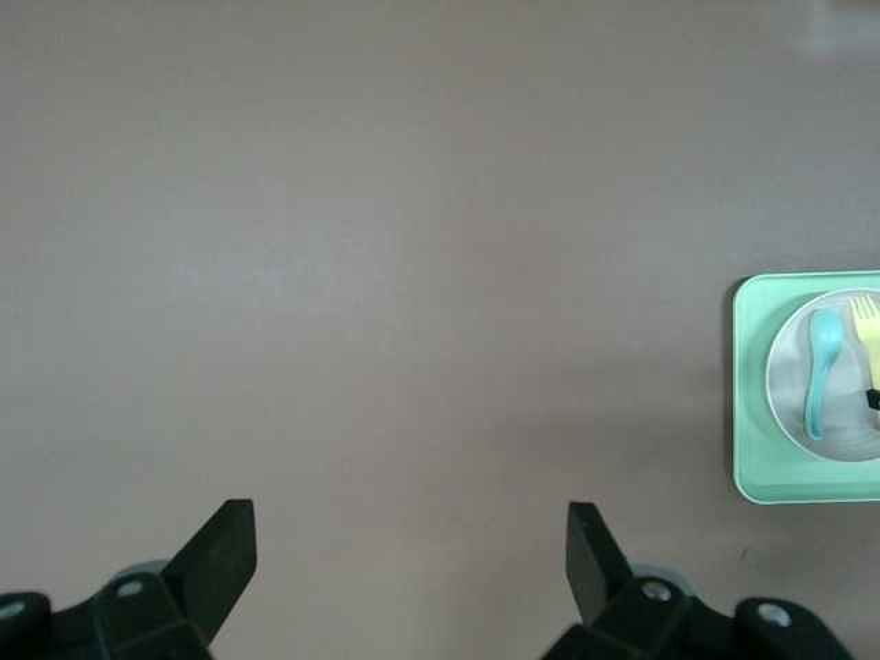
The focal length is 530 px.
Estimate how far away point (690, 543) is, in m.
0.631
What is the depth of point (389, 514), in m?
0.634
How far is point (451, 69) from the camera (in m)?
0.609
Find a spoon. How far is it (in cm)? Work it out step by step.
Position in the image: (827, 323)
Endpoints: (820, 439), (828, 309)
Size in the image = √((828 - 820)² + (439 - 309)²) = 130 px
Physical size ≈ 15.2 cm
Distance = focal length × physical size / size in the image = 530 × 15.2 / 130 = 62.0 cm
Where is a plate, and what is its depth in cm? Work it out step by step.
Position in the image: (850, 439)
Endpoints: (822, 294), (822, 457)
Size in the image = 457 - 294 = 163 px
Physical size ≈ 18.8 cm
Distance = focal length × physical size / size in the image = 530 × 18.8 / 163 = 61.1 cm
